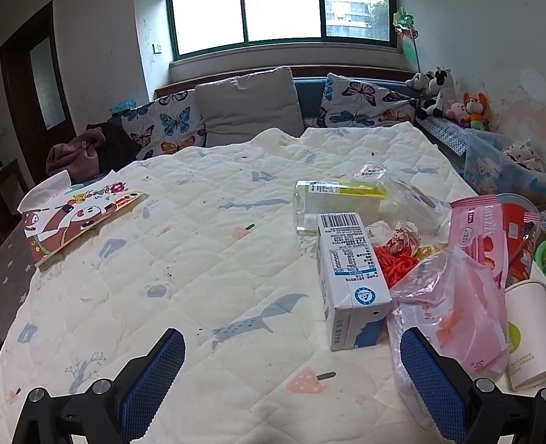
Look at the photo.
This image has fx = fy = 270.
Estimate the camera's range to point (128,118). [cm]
152
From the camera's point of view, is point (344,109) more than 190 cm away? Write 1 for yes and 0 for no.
0
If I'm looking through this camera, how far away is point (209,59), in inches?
78
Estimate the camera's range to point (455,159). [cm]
114
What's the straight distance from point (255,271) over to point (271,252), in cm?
3
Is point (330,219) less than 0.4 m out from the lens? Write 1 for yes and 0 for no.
1
